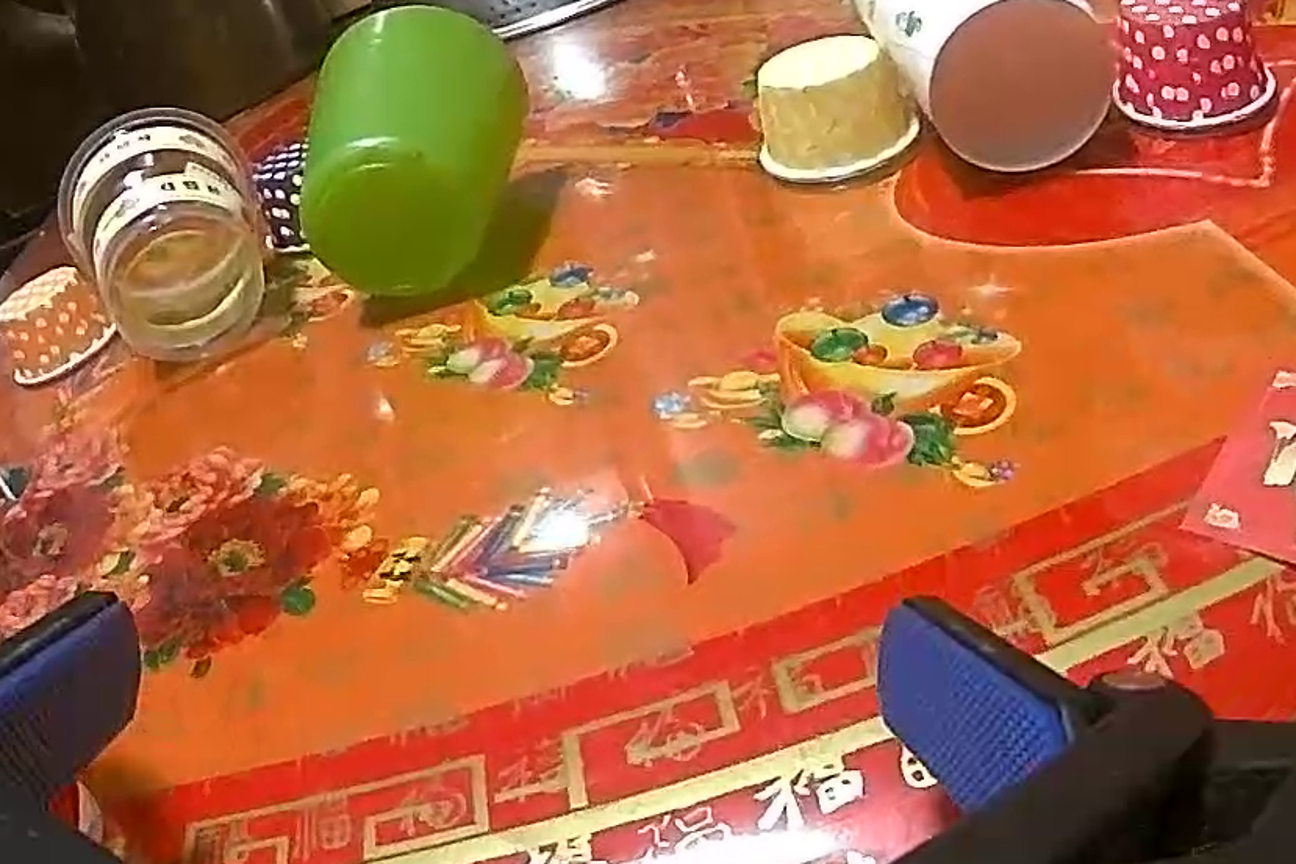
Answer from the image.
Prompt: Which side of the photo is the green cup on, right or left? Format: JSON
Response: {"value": "left"}

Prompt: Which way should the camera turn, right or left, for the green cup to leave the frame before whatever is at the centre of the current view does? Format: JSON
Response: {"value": "right"}

